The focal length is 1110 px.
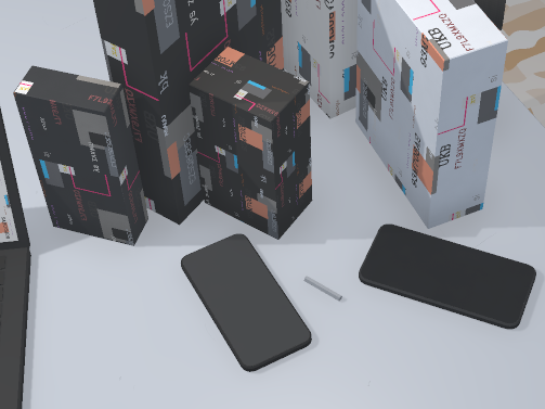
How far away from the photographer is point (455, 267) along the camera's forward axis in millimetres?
1055

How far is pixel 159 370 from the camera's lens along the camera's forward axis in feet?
3.294

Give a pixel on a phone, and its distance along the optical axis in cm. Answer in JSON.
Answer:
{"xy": [449, 276], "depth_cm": 104.9}

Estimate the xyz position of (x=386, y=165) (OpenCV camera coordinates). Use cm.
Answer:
(11.8, -4.0, 115.1)

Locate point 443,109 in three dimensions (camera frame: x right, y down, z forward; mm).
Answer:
(150, -83, 975)

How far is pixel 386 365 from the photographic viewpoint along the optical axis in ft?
3.272

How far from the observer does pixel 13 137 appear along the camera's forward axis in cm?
120.7

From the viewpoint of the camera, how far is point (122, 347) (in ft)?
3.353

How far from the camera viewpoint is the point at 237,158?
1042mm

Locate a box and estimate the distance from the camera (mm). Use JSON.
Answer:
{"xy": [427, 80], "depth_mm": 977}

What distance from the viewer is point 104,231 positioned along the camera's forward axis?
1097mm

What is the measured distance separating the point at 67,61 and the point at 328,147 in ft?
1.087

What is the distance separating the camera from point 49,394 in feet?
3.257
